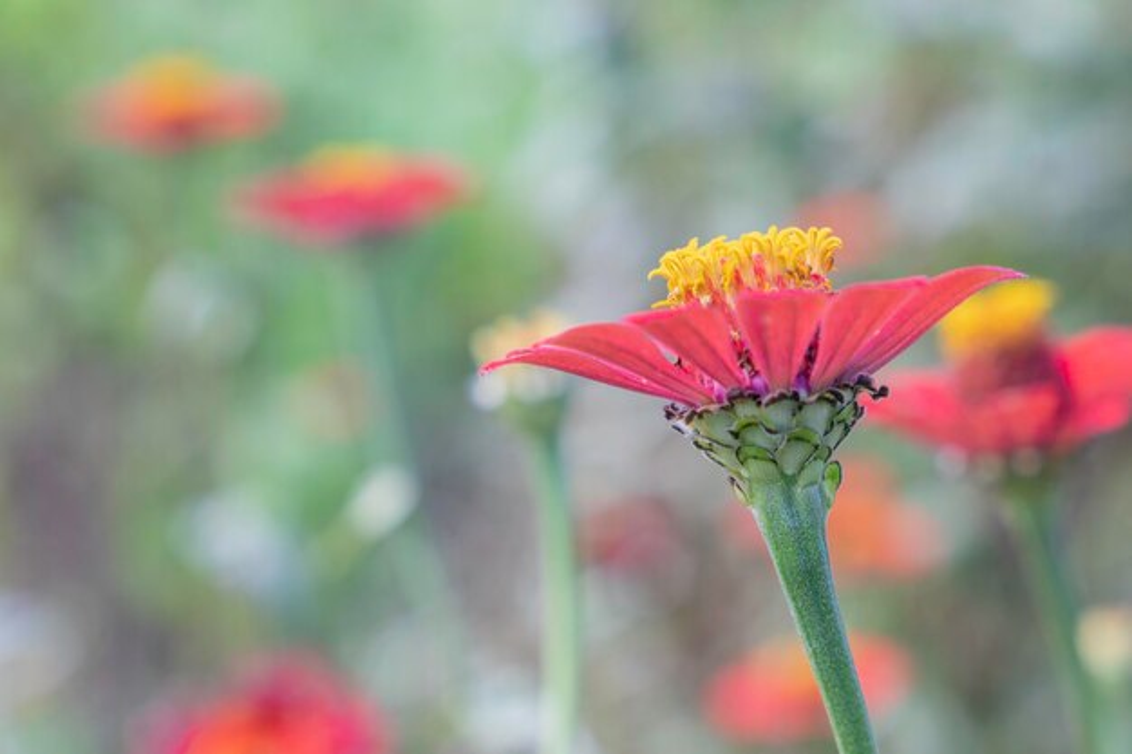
[request] When you look at this photo, can you tell me which of the two, the red zinnia flower at (756, 322) or the blurred orange flower at (351, 194), is positioned farther away from the camera that took it?
[reply] the blurred orange flower
[request] The red petal at (612, 360) — depth?
[reply] about 22.6 cm
[request] Depth to the spot at (604, 456), please.
[reply] about 64.2 cm
[request] Depth comparison between the spot at (990, 458) and the spot at (1111, 76): which is farther?
[reply] the spot at (1111, 76)
[request] The spot at (639, 434): less than 30 cm from camera? (Y/N)
[reply] N
[request] How far is it from the red zinnia flower at (756, 322) over to the blurred orange flower at (351, 194)?
[reply] about 25.0 cm
